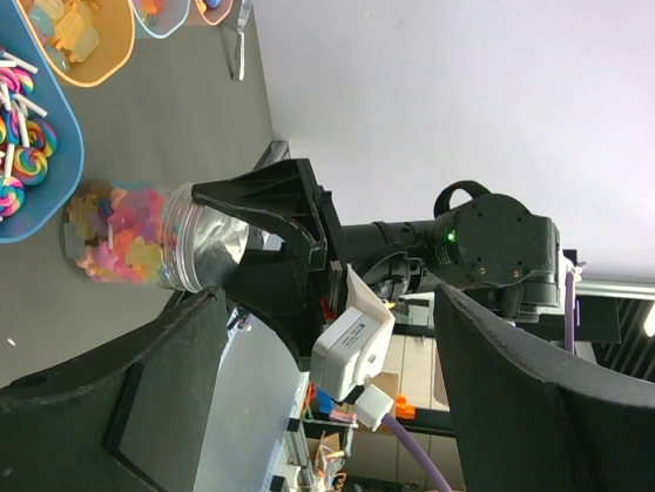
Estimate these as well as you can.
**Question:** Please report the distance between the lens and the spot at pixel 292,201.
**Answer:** Roughly 316 mm.

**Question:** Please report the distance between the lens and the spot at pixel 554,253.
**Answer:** Roughly 285 mm.

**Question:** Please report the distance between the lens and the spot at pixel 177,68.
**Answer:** Roughly 483 mm.

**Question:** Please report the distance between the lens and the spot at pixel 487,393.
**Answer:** Roughly 97 mm.

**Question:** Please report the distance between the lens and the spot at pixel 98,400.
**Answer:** Roughly 69 mm.

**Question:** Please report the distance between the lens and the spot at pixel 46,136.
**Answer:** Roughly 290 mm.

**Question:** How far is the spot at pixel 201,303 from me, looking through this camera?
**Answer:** Roughly 124 mm.

